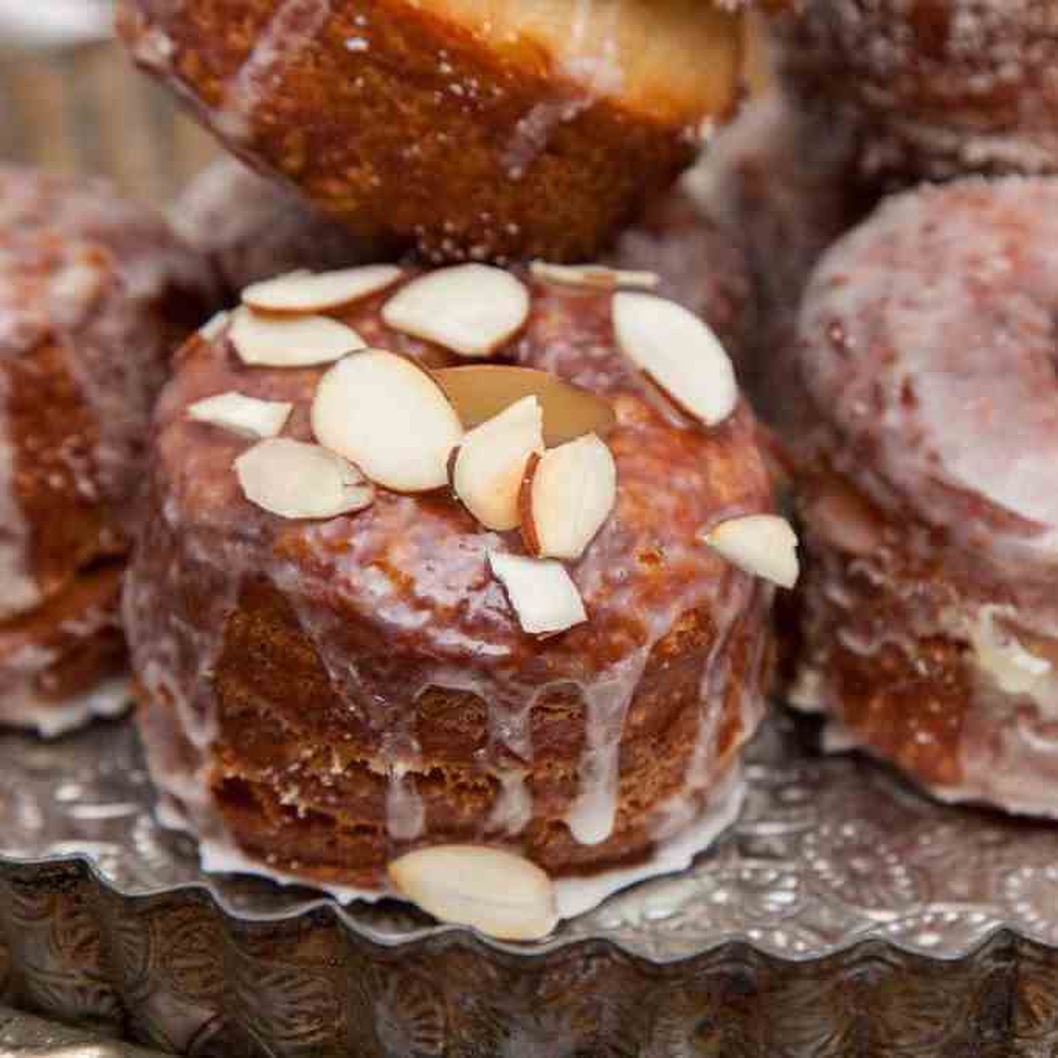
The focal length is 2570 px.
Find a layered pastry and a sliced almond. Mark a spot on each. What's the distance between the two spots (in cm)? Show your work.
Layered pastry: at (455, 585), depth ≈ 28.3 cm
Sliced almond: at (518, 385), depth ≈ 30.2 cm
Gap across the image ≈ 2.4 cm
Depth gap = 30.2 − 28.3 = 1.9 cm
Distance = √(gap across the image² + depth gap²) = √(2.4² + 1.9²) = 3.1 cm
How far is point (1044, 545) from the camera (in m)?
0.297
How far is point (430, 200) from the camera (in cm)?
32.0
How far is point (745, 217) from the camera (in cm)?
38.6
